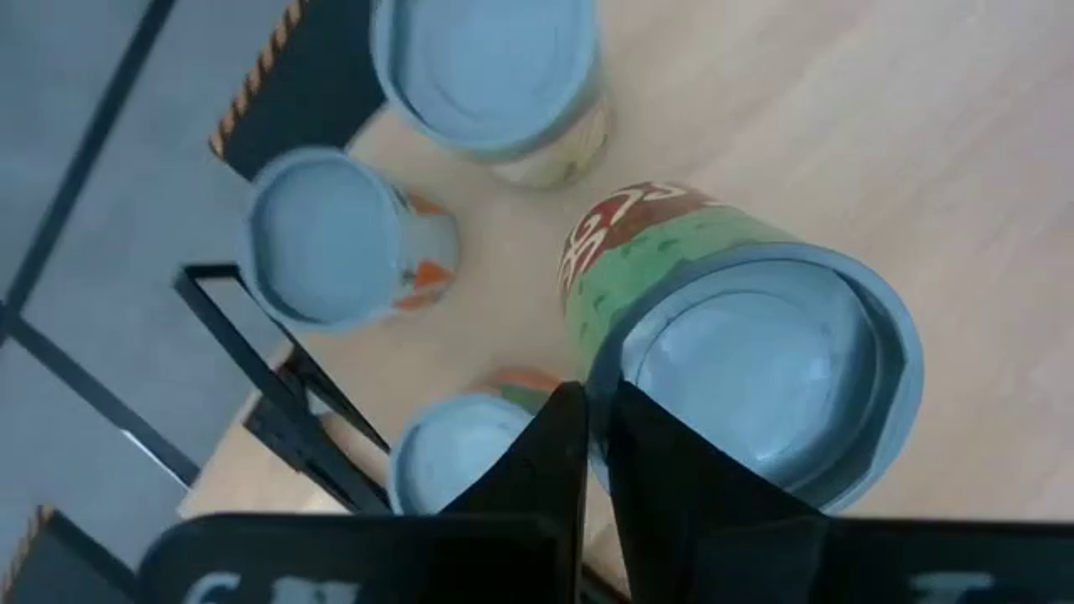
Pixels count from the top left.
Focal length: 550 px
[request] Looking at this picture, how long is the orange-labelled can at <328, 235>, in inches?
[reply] About 3.2 inches.
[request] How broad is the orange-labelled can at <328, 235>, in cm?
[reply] About 5.7 centimetres.
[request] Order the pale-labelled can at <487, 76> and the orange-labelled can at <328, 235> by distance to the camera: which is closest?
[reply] The pale-labelled can.
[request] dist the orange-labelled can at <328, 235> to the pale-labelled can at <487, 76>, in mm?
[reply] About 88 millimetres.
